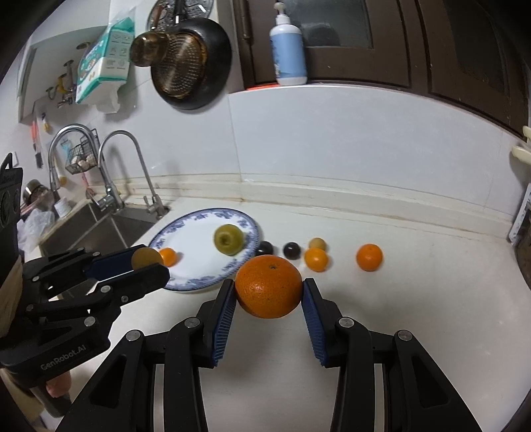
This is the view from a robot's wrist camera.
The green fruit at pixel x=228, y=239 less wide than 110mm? Yes
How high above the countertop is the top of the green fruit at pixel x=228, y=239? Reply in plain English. The top of the green fruit at pixel x=228, y=239 is 48mm above the countertop.
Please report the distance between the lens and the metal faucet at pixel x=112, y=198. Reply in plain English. From the look of it, the metal faucet at pixel x=112, y=198 is 561mm from the camera.
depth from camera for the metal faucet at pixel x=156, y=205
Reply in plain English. The metal faucet at pixel x=156, y=205 sits 482mm from the camera.
